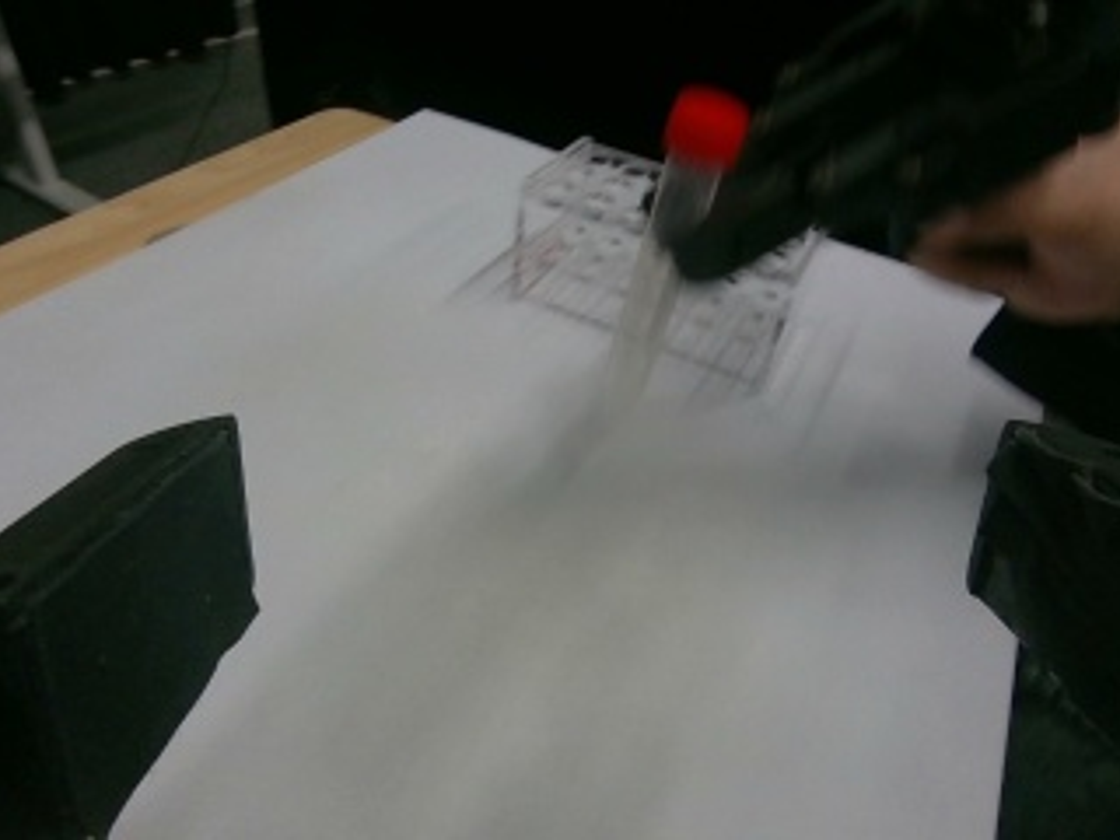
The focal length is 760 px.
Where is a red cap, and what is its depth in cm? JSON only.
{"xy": [712, 113], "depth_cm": 20.8}
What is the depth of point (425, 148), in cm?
59.5
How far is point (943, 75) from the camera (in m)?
0.226
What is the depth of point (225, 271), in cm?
44.8
